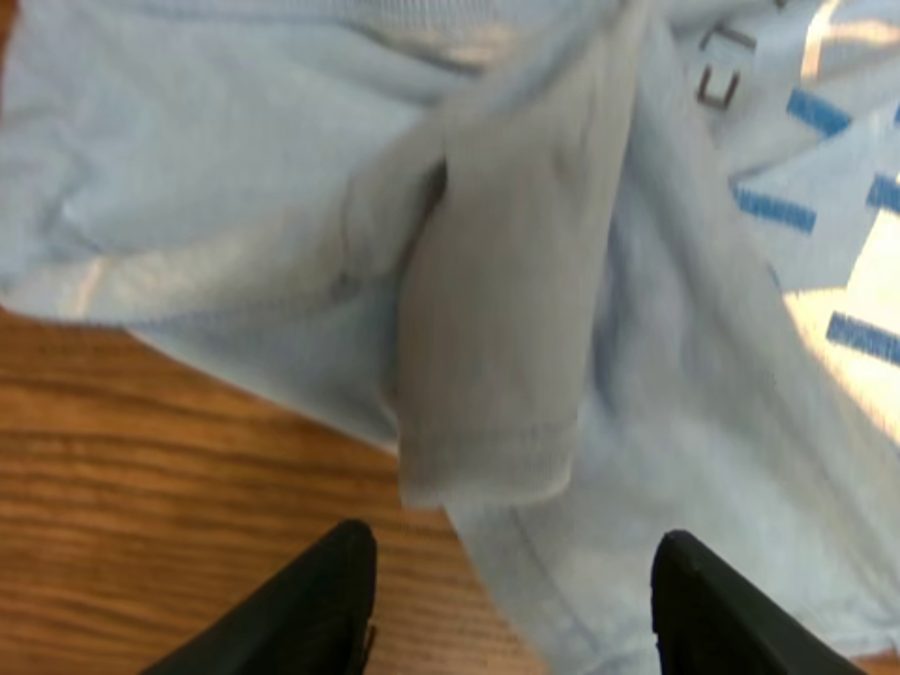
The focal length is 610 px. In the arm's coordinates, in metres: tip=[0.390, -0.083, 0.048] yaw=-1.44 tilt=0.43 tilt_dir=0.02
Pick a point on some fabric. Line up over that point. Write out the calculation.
Fabric: at (510, 225)
Going straight down, the gripper lands at: (505, 469)
Offset right in the image ≈ -0.001 m
Offset up in the image ≈ 0.056 m
Image right, in the arm's axes = (cos(yaw), sin(yaw)) = (cos(-1.44), sin(-1.44)) = (0.130, -0.991)
Image up, in the arm's axes = (-sin(yaw), cos(yaw)) = (0.991, 0.130)
Move = offset right × image right + offset up × image up = -0.001 × (0.130, -0.991) + 0.056 × (0.991, 0.130) = (0.055, 0.008) m
New position = tip + move = (0.390, -0.083) + (0.055, 0.008) = (0.445, -0.075) m
Distance to move = √(0.055² + 0.008²) = 0.056 m
Lined up already (within 0.02 m)? 0.056 ≥ 0.02, so no
